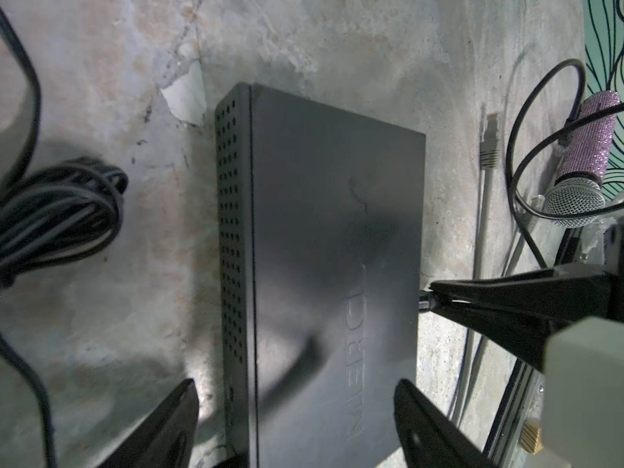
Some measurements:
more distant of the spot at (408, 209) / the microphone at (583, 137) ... microphone at (583, 137)
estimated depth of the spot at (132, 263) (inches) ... 3.3
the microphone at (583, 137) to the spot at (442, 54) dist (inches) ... 12.5
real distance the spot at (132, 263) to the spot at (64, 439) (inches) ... 2.1
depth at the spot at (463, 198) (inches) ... 8.9
